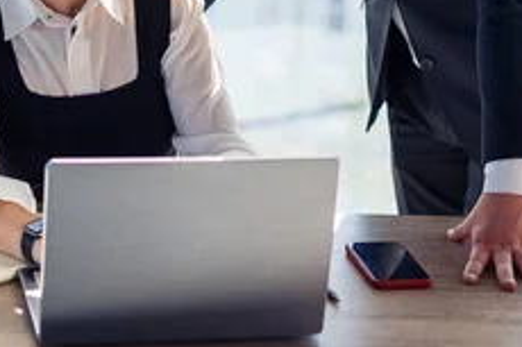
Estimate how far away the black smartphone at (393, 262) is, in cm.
204.3
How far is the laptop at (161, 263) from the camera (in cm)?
176.9
